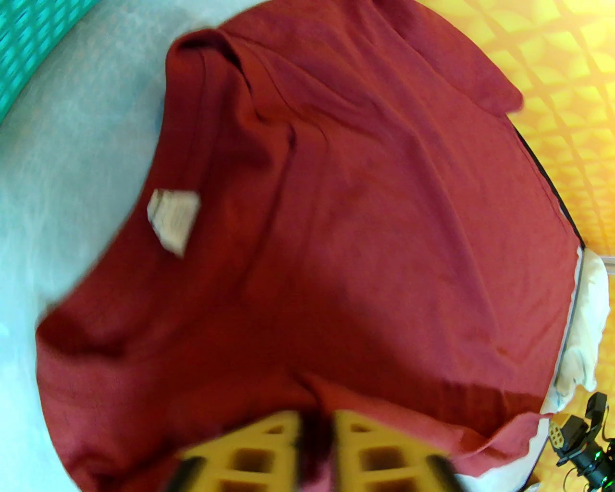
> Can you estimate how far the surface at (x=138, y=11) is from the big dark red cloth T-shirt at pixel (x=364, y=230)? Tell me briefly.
Around 189 millimetres, point to point.
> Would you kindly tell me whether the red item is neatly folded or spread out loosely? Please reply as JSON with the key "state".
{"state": "spread out loosely"}
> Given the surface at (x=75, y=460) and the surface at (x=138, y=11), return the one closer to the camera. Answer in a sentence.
I'd say the surface at (x=75, y=460).
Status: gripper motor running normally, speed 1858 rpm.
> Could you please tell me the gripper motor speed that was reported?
1858 rpm
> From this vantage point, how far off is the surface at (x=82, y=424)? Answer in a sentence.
Its depth is about 97 millimetres.
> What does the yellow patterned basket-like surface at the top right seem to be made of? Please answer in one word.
Plastic
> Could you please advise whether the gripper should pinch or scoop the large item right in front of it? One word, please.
Pinch
